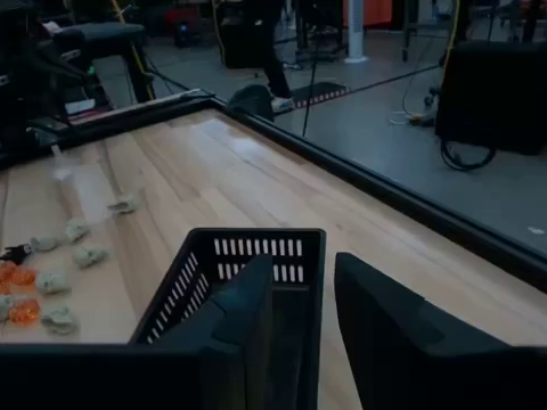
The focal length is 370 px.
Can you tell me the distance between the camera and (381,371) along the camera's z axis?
0.073m

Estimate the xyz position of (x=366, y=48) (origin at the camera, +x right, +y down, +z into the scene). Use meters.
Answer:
(1.245, -2.101, 5.016)

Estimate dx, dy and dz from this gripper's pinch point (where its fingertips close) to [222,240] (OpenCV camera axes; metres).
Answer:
(-0.049, 0.010, 0.198)

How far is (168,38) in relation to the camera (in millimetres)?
5677

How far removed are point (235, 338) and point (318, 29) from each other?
206.96 inches

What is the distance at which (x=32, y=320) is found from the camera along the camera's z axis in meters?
0.313

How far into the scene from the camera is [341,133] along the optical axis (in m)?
2.701

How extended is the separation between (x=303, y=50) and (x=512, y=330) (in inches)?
198.65

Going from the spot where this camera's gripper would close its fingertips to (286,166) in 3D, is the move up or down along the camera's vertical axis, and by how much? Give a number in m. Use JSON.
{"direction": "up", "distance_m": 0.072}

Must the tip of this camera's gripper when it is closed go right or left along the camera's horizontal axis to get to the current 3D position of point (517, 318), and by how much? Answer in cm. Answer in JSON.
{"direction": "right", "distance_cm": 17.0}

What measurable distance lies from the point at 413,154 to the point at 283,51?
3094mm

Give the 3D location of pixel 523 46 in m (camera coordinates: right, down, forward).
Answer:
(1.279, -0.813, 1.923)

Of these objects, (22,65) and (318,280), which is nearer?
(318,280)

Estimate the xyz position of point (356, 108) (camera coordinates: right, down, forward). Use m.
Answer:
(0.686, -0.800, 3.114)

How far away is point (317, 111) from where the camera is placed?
10.397ft

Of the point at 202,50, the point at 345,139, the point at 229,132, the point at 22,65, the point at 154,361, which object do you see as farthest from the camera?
the point at 202,50

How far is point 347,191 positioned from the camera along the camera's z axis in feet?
1.454

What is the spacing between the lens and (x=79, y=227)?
418 millimetres

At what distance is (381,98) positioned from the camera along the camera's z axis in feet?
10.713

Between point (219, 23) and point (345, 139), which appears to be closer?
point (345, 139)

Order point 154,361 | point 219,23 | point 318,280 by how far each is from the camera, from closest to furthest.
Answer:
point 154,361
point 318,280
point 219,23

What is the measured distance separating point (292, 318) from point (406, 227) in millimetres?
164

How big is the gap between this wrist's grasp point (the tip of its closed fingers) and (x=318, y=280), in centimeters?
14.6

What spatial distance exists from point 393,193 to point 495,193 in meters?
1.717

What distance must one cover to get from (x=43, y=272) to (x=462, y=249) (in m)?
0.408

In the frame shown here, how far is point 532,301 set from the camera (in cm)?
28.4

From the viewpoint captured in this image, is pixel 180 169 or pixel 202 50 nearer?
pixel 180 169
